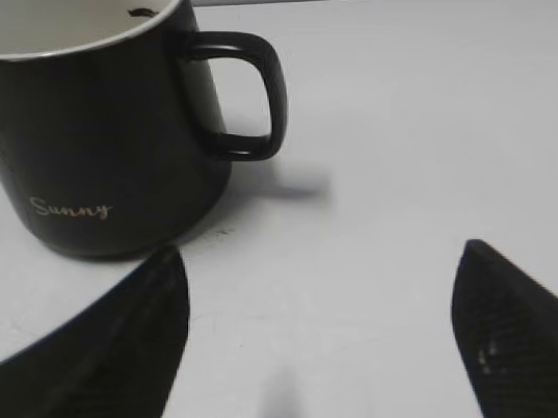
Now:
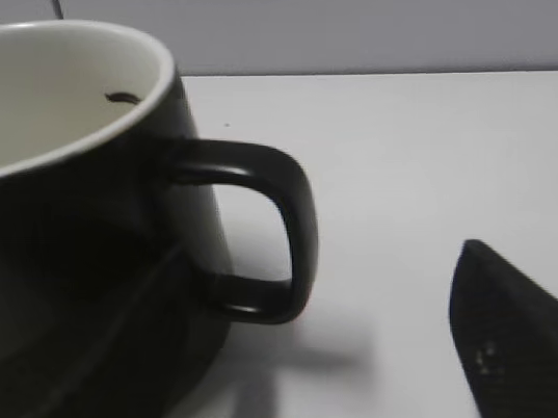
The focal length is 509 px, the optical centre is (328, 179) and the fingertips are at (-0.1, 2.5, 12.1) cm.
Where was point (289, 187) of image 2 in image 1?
[266, 57]
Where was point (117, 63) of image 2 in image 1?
out of view
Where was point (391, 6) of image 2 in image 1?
out of view
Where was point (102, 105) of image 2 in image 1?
[126, 18]
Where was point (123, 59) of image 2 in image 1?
out of view
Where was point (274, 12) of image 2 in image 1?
out of view
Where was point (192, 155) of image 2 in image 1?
[201, 40]
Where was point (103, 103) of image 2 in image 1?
[126, 17]
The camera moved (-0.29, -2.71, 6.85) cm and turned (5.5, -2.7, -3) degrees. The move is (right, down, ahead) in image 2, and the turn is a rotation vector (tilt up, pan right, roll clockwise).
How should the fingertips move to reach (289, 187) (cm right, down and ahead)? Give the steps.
Match in image 1: (266, 57)
Lens distortion: small
Corrected for the turn = (266, 57) rotated by (-5.5, 2.7, 3) degrees = (296, 106)
Disparity in y = 106 - 187 = -81 px
Pixels from centre = 106 - 179 = -73 px
Depth = (focal length × move down - pixels from centre × move ahead) / disparity = (509 × (-2.71) - (-73) × 6.85) / (-81) = (-1379.39 - (-500.05)) / (-81) = -879.34 / (-81) = 10.9 cm
Right of the camera = (x - centre x) × depth / focal length = (289 - 328) × 10.9 / 509 = -0.8 cm
Down from the camera = (y - centre y) × depth / focal length = (187 - 179) × 10.9 / 509 = 0.2 cm
From the fingertips = (right, down, depth) - fingertips = (-0.8, 0.2, 10.9) - (-0.1, 2.5, 12.1) = (-0.7, -2.3, -1.2) cm
If I closed now, would that point be between the fingertips? no
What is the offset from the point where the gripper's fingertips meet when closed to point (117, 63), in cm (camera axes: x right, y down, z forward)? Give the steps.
Match in image 1: out of view, so can't triangulate
Estimated depth ≈ 14.1 cm
Right of the camera = (x - centre x) × depth / focal length = (117 - 328) × 14.1 / 509 = -5.8 cm
Down from the camera = (y - centre y) × depth / focal length = (63 - 179) × 14.1 / 509 = -3.2 cm
From the fingertips = (right, down, depth) - fingertips = (-5.8, -3.2, 14.1) - (-0.1, 2.5, 12.1) = (-5.7, -5.7, 2.0) cm
If I closed now, would that point be between the fingertips? no
